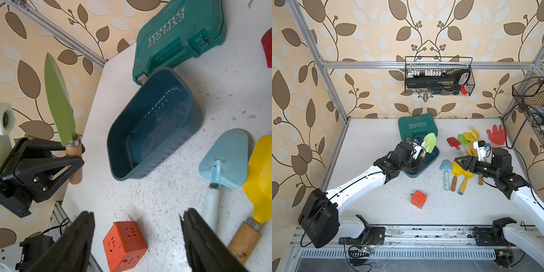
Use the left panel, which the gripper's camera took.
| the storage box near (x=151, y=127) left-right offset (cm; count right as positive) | 4.0 |
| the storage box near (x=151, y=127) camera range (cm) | 39.6 |
